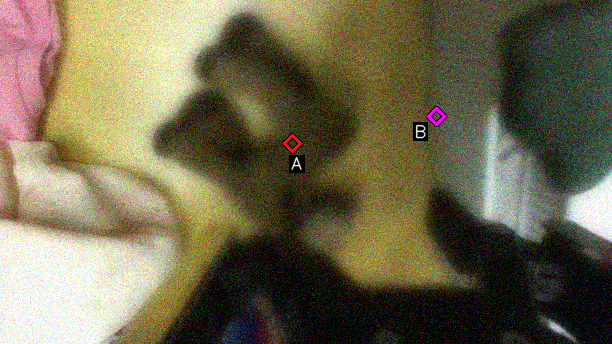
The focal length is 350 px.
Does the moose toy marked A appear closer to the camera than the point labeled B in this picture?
Yes
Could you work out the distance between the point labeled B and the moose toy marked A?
~4.9 in
